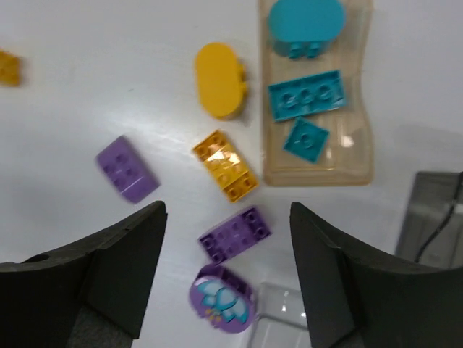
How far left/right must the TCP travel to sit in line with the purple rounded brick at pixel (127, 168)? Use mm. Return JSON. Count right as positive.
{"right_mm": -97}
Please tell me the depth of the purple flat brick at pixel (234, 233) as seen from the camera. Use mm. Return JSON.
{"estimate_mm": 260}
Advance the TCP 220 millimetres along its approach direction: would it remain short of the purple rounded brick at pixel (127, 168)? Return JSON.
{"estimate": false}
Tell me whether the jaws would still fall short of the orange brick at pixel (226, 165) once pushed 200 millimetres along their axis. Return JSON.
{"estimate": false}
